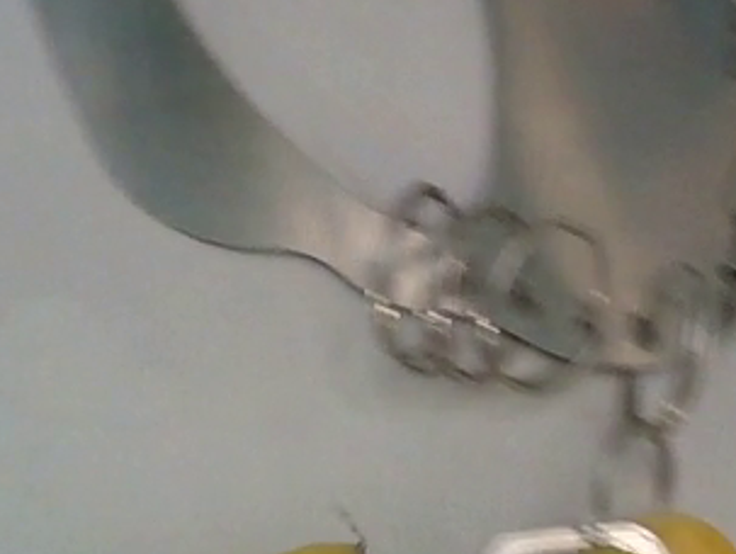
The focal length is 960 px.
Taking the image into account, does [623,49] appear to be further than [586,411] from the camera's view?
Yes

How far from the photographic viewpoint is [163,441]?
11.7 cm

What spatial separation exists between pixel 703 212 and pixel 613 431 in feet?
0.130

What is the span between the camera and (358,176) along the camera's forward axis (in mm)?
137

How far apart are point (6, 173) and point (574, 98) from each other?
84mm

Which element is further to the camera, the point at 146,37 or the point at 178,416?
the point at 146,37

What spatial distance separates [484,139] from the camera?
0.143 m

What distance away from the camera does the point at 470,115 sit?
5.70 inches

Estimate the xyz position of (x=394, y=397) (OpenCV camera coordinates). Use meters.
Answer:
(0.004, 0.015, 0.124)

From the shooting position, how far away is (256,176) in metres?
0.134

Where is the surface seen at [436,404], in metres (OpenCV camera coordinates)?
(0.009, 0.017, 0.125)

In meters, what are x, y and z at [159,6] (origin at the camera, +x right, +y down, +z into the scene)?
(-0.030, -0.040, 0.143)

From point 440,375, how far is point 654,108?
60 mm

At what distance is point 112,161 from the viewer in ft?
0.429

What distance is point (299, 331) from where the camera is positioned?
0.126m

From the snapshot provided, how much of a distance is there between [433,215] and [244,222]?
2.7 cm

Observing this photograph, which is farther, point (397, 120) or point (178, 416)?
point (397, 120)

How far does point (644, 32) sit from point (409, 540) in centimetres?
9.4

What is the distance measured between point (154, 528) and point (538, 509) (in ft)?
0.154

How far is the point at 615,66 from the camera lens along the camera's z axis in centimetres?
15.3

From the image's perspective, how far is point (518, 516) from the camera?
0.395 ft
